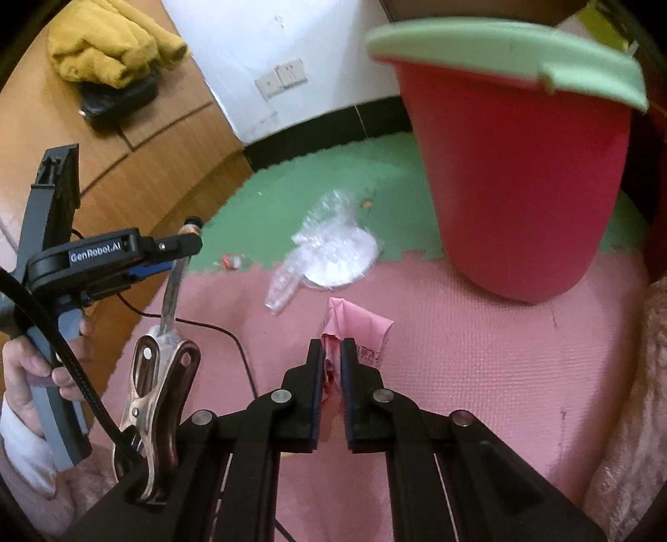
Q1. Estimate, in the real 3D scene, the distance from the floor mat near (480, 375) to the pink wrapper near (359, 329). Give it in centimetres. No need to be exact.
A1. 15cm

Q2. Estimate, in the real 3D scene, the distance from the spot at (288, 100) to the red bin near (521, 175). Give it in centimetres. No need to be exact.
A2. 82cm

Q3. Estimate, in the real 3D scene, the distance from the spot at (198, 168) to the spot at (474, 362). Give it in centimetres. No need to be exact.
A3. 85cm

